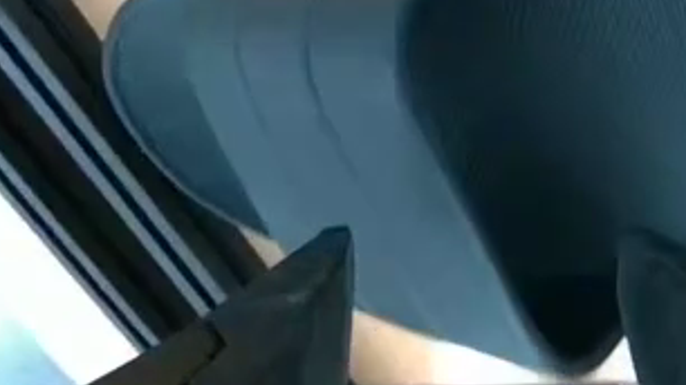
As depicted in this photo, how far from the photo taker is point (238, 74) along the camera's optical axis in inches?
6.12

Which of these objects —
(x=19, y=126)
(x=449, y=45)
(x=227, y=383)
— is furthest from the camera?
(x=19, y=126)

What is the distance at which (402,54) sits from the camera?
123 mm

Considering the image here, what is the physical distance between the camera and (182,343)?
0.073 meters

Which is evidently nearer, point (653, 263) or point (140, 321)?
point (653, 263)

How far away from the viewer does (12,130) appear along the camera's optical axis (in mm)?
251

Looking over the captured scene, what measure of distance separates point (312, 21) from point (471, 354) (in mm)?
153

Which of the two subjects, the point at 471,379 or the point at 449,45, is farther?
the point at 471,379

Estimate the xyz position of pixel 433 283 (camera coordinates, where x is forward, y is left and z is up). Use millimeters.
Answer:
(162, -20, -20)

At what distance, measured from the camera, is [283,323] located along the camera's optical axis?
0.251 ft

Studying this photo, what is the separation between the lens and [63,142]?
244 millimetres

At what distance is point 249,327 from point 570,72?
0.333 feet

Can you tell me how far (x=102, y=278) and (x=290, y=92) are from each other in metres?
0.155

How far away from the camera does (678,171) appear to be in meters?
0.155

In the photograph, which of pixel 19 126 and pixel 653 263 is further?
pixel 19 126

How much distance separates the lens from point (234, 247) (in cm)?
26.3

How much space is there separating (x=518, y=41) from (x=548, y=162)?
0.031 meters

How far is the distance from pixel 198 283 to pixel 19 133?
0.079 metres

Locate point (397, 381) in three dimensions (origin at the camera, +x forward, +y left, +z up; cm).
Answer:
(28.0, -2.1, -7.1)

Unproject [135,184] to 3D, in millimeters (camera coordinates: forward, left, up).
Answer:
(244, 67, 3)

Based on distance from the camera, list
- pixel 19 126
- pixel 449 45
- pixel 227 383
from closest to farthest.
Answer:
pixel 227 383
pixel 449 45
pixel 19 126

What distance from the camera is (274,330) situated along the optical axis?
75mm

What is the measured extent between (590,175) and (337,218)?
59mm
